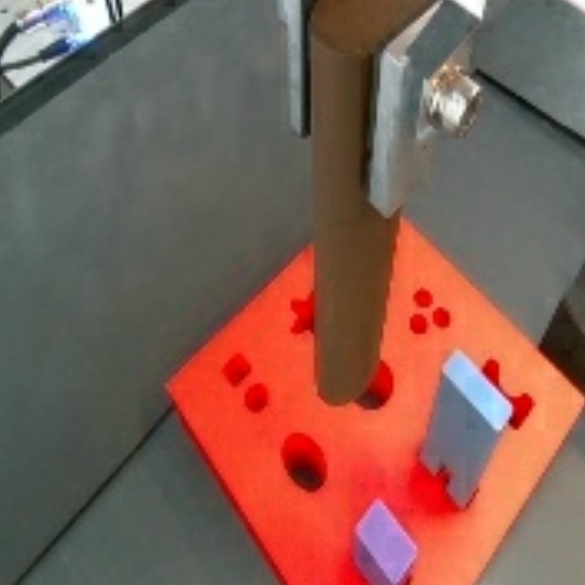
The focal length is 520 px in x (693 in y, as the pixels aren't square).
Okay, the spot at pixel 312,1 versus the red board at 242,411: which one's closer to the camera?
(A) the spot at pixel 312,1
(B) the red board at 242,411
(A) the spot at pixel 312,1
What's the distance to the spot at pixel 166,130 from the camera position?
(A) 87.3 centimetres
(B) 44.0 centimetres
(B) 44.0 centimetres
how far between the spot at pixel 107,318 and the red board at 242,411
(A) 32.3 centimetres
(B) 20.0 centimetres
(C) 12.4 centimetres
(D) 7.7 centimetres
(C) 12.4 centimetres
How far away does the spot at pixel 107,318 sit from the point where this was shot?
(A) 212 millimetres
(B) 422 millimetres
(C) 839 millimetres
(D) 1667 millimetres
(B) 422 millimetres
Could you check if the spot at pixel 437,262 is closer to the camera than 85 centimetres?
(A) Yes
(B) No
(A) Yes
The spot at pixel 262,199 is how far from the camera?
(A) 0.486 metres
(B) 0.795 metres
(A) 0.486 metres
